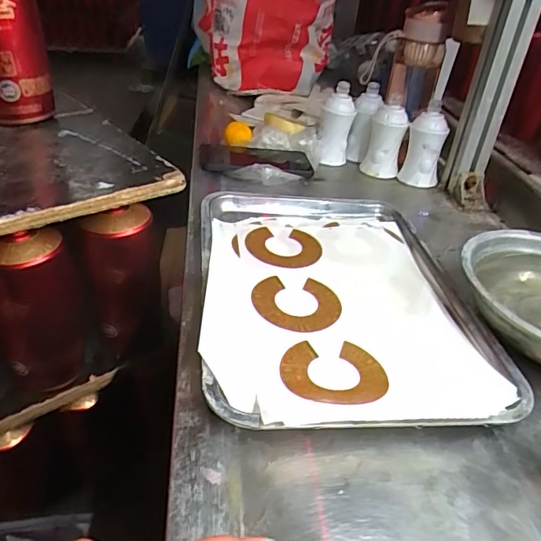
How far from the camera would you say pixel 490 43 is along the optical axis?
2.055ft

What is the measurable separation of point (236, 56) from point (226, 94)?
0.078m

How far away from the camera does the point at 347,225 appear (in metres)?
0.600

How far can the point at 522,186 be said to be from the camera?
73.7cm

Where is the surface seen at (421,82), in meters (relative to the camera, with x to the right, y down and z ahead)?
(0.237, -0.295, 0.764)

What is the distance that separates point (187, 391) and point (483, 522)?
0.215 meters

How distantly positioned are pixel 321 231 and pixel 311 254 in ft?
0.178

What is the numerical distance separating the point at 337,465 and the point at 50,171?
1.226 ft

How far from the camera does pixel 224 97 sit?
1061 millimetres

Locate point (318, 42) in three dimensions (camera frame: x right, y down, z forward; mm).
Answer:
(101, -483, 1031)

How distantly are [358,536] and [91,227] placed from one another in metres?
0.364

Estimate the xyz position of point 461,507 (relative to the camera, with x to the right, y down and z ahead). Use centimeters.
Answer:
(12.5, 15.4, 31.7)

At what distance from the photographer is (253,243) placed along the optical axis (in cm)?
54.1

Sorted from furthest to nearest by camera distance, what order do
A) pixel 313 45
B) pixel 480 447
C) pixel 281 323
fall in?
pixel 313 45 → pixel 281 323 → pixel 480 447

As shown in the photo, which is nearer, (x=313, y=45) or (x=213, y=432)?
(x=213, y=432)

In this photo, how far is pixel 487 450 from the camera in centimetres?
35.7

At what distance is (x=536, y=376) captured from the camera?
42.4cm

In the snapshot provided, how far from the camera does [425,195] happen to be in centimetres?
73.0

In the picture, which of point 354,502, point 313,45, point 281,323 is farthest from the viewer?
point 313,45

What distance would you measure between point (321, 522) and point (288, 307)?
20.0 cm

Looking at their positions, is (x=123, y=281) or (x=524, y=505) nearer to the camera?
(x=524, y=505)

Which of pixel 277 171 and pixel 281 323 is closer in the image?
pixel 281 323

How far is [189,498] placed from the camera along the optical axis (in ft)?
0.956
